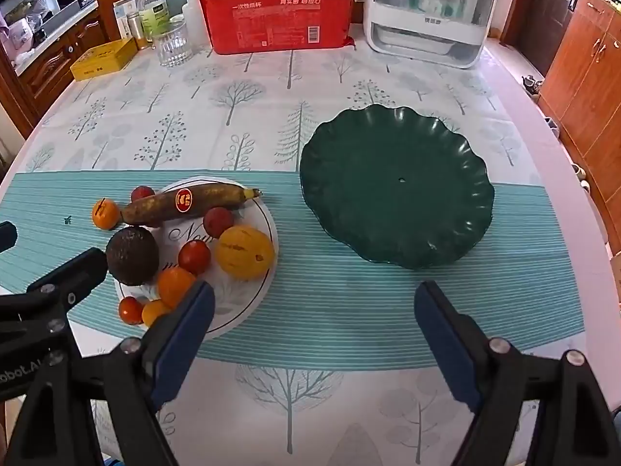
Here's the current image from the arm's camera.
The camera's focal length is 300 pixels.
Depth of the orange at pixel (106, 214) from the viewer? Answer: 30.0 centimeters
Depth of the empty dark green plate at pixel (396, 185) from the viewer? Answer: 34.7 centimeters
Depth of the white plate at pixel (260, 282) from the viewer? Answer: 28.9 centimeters
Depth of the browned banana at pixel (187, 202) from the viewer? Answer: 30.1 centimeters
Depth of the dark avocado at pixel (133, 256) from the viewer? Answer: 24.9 centimeters
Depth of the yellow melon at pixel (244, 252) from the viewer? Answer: 25.6 centimeters
